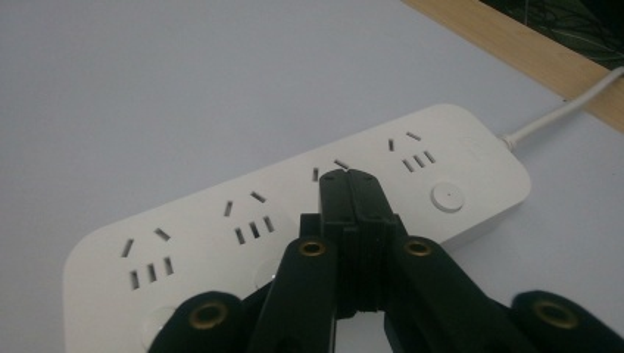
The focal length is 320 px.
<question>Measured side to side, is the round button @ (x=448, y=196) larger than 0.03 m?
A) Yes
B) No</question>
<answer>B)</answer>
